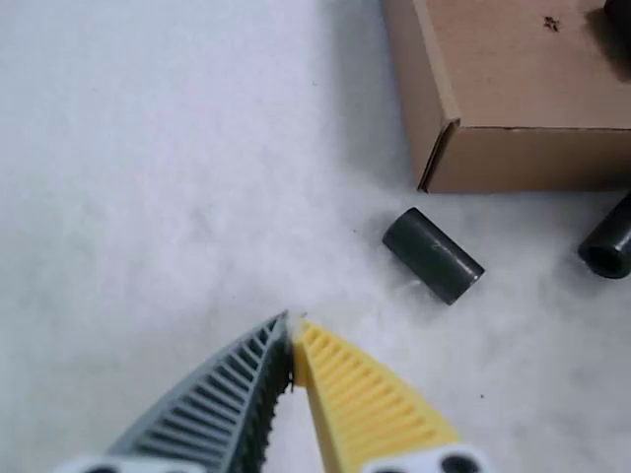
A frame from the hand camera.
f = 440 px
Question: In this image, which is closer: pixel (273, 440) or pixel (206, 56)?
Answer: Pixel (273, 440).

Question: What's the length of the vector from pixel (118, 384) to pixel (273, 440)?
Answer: 6.0 cm.

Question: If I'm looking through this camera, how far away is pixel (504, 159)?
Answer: 16.7 cm.

